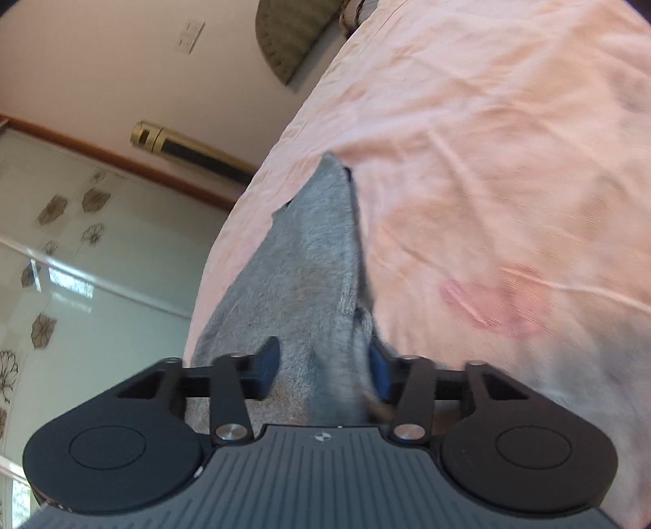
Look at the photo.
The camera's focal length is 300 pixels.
> Can you tell how far the surface at [392, 144] is from the camera? Reply in plain English.
The camera is 0.202 metres from the surface at [392, 144].
> Distance from camera: which is greater, the surface at [406, 50] or the surface at [297, 161]? Reply in plain English.
The farther one is the surface at [297, 161].
> What's the z-distance of the surface at [98, 328] from the camera? Reply in plain English.
It's about 0.819 metres away.
> Give me the range from the camera to the surface at [282, 486]. Reply in plain English.
It's 0.040 metres away.
> How distant is the surface at [297, 161] from the surface at [199, 121]? Reply in plain English.
I'd say 1.165 metres.
> Give me the range from the camera to the surface at [199, 121]. Reply in plain English.
Depth: 1.252 metres.
> The surface at [503, 343]: more than 0.12 metres from the lens or not? (Y/N)
N
> What's the as-the-crow-flies distance from the surface at [503, 343] to the surface at [98, 328]? Reply in plain English.
Roughly 1.118 metres.
